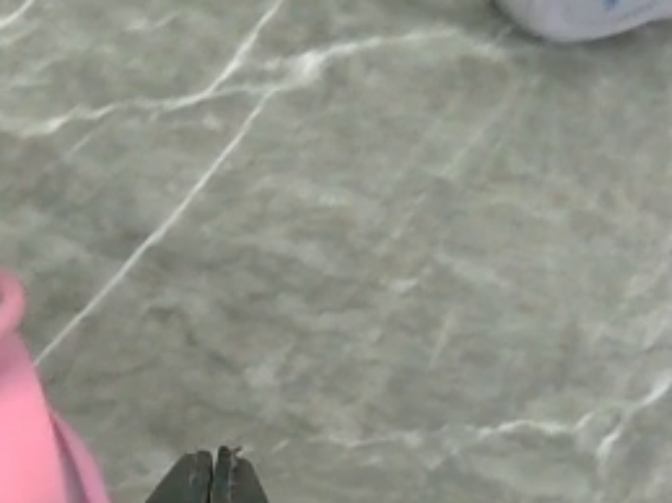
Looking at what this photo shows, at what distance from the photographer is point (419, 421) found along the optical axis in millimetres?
433

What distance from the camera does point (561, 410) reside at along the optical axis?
466 mm

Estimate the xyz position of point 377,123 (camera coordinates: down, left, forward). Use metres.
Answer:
(-0.056, -0.017, 0.463)

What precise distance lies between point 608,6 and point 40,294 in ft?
0.910

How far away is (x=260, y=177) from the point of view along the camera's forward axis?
1.416 ft

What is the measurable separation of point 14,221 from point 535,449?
24.4cm

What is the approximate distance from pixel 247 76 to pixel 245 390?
0.135 meters

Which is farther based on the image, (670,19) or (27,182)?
(670,19)

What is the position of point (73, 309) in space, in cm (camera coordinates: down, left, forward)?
(2.2, 10.0, 38.2)

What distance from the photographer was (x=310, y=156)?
1.457 feet

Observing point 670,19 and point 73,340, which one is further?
point 670,19

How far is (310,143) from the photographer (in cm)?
44.6

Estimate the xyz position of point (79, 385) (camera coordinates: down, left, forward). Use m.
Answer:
(0.050, 0.097, 0.376)

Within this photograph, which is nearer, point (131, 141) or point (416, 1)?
point (131, 141)

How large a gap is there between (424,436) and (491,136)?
147 mm

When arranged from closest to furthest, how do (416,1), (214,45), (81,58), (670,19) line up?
(81,58) → (214,45) → (416,1) → (670,19)

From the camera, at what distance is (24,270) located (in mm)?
378

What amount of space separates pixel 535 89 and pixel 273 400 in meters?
0.207

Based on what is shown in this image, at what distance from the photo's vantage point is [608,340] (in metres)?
0.487

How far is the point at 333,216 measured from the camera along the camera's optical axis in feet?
1.448

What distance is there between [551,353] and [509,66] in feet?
0.456

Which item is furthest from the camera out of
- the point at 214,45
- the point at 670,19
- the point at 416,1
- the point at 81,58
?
the point at 670,19

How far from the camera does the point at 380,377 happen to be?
16.95 inches
